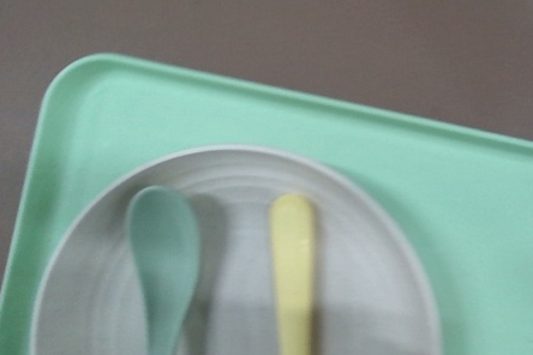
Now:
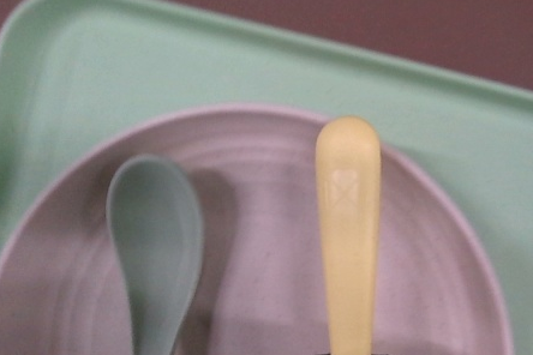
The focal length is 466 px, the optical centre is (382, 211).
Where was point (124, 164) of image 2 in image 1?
[138, 193]
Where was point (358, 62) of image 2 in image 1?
[320, 106]
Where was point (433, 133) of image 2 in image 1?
[381, 161]
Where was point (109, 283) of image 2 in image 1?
[129, 285]
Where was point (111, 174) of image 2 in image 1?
[128, 200]
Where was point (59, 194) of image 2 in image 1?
[90, 217]
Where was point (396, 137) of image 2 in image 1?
[352, 164]
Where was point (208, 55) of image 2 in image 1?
[203, 104]
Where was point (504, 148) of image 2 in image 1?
[439, 171]
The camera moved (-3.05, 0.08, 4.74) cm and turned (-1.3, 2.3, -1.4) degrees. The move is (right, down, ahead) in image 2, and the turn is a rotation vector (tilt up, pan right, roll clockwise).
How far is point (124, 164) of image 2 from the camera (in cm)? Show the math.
In image 1: (138, 193)
Lens distortion: small
Without the rotation = (138, 193) rotated by (1.3, -2.3, 1.4) degrees = (114, 176)
Disparity in y = 176 - 164 = 12 px
Pixels from centre = 176 - 211 = -35 px
Depth = (focal length · move down - pixels from centre · move ahead) / disparity = (466 · 0.08 - (-35) · 4.74) / 12 = (37.28 - (-165.9)) / 12 = 203.18 / 12 = 16.9 cm
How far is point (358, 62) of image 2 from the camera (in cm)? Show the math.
In image 1: (320, 106)
Lens distortion: small
Without the rotation = (320, 106) rotated by (1.3, -2.3, 1.4) degrees = (303, 92)
Disparity in x = 303 - 358 = -55 px
Pixels from centre = 303 - 382 = -79 px
Depth = (focal length · move right - pixels from centre · move ahead) / disparity = (466 · (-3.05) - (-79) · 4.74) / (-55) = (-1421.3 - (-374.46)) / (-55) = -1046.84 / (-55) = 19.0 cm
